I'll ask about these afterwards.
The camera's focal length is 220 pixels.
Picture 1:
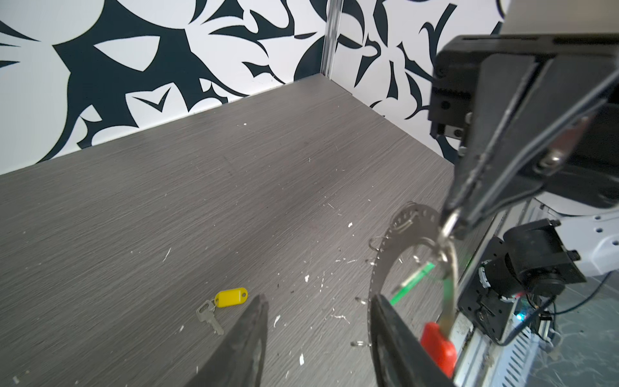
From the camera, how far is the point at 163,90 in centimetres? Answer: 54.8 centimetres
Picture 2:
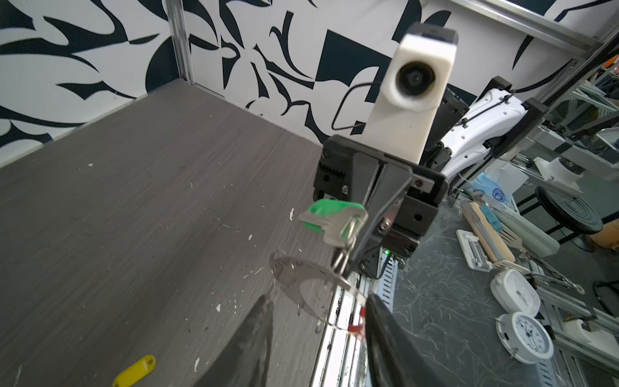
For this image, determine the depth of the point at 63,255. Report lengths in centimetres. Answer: 37.3 centimetres
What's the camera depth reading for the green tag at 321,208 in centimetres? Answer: 13.3 centimetres
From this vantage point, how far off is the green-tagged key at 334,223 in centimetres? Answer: 11.9 centimetres
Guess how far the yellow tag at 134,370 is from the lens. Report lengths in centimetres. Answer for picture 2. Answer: 30.9 centimetres
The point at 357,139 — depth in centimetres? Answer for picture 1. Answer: 63.0 centimetres
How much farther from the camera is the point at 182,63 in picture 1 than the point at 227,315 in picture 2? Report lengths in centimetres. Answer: 16.3 centimetres
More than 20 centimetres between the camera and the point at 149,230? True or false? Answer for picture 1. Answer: true
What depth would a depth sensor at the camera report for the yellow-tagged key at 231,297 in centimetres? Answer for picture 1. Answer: 33.9 centimetres
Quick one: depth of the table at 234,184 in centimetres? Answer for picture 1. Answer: 47.6 centimetres
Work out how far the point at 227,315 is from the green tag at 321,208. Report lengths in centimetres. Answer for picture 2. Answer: 35.9 centimetres
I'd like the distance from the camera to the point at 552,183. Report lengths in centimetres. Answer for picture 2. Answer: 93.3 centimetres
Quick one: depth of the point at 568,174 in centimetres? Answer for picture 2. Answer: 91.6 centimetres
